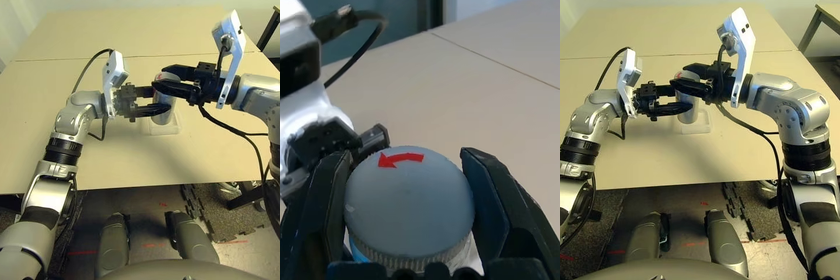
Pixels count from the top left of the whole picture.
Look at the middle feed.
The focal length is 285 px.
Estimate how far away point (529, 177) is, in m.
0.39
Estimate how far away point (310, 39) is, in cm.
15.5
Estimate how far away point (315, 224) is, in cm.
8.0
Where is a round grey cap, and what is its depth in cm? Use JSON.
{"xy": [408, 199], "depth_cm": 10.3}
